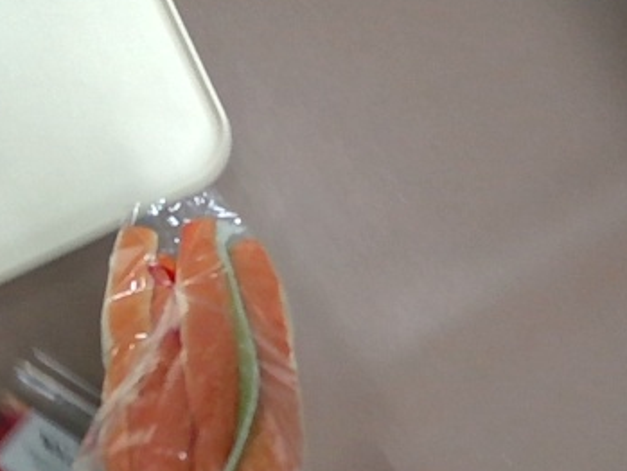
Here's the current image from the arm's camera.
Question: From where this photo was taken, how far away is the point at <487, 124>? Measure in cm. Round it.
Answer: The camera is 44 cm from the point at <487, 124>.

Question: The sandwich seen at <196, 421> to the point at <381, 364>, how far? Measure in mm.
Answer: Approximately 318 mm.

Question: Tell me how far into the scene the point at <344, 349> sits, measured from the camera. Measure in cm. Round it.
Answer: 43 cm, roughly.

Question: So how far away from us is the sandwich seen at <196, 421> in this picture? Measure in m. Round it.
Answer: That's 0.12 m.

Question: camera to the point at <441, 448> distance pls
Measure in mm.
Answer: I'd estimate 441 mm.

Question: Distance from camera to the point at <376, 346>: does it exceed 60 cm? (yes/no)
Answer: no

